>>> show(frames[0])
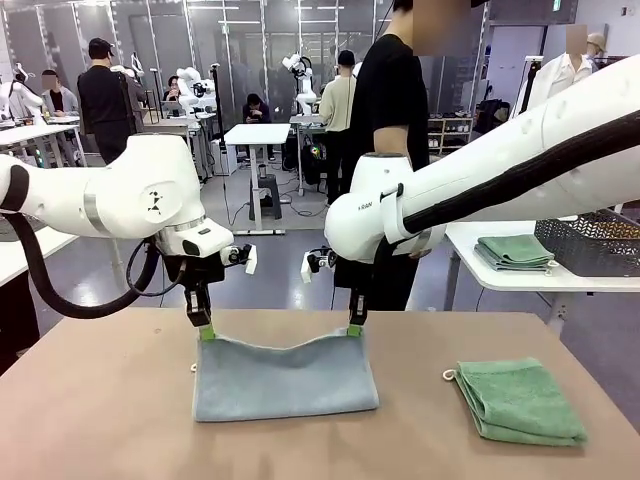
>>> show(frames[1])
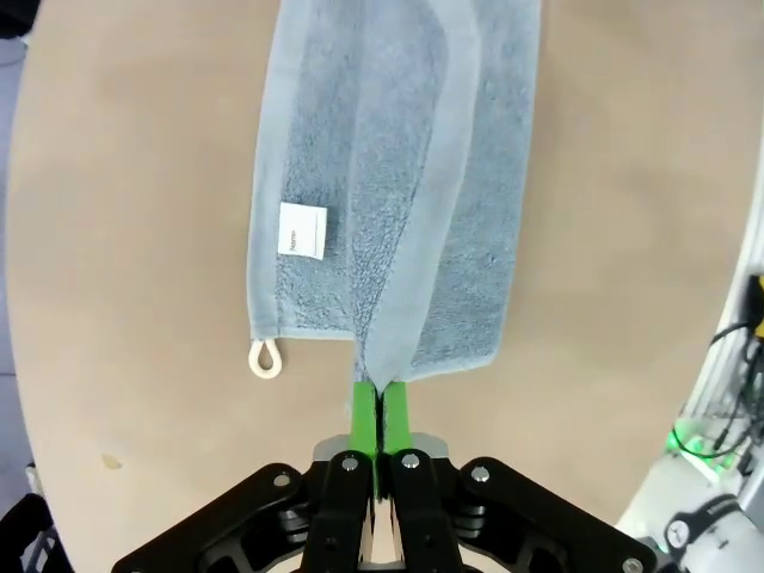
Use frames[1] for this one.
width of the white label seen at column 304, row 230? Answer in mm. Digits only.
29

